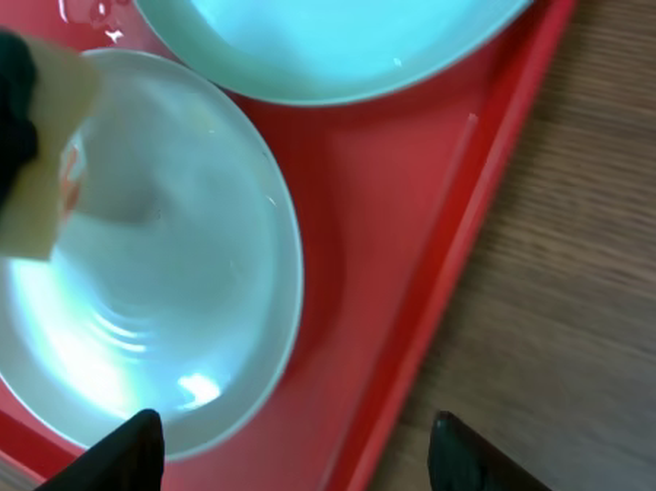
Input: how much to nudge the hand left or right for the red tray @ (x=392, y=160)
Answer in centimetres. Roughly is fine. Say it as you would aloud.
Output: right four centimetres
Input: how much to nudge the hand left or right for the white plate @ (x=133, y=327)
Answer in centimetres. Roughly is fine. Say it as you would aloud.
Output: left eight centimetres
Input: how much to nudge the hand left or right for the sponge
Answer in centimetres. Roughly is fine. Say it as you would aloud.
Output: left ten centimetres
